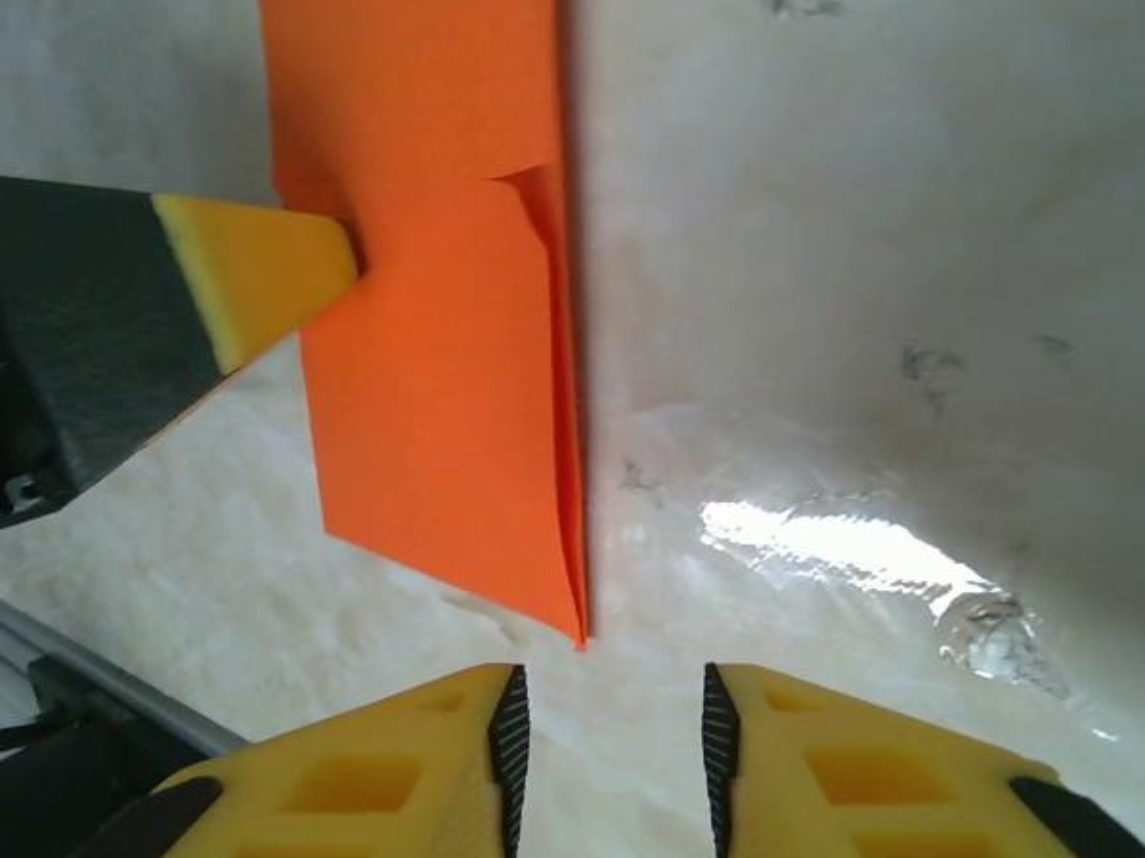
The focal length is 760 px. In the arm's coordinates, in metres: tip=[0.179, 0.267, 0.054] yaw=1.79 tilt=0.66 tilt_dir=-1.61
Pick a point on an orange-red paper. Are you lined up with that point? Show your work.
Orange-red paper: at (413, 83)
Spot straight below the gripper: (775, 560)
Gap right in the picture ~ -0.081 m
Gap up in the picture ~ 0.082 m
Picture right, in the arm's axes = (cos(yaw), sin(yaw)) = (cos(1.79), sin(1.79)) = (-0.217, 0.976)
Picture up, in the arm's axes = (-sin(yaw), cos(yaw)) = (-0.976, -0.217)
Move = gap right * picture right + gap up * picture up = -0.081 * (-0.217, 0.976) + 0.082 * (-0.976, -0.217) = (-0.062, -0.097) m
Target = tip + move = (0.179, 0.267) + (-0.062, -0.097) = (0.117, 0.170) m
Length of the move = sqrt((-0.062)**2 + (-0.097)**2) = 0.115 m
Lined up (within 0.02 m)? 0.115 >= 0.02, so no
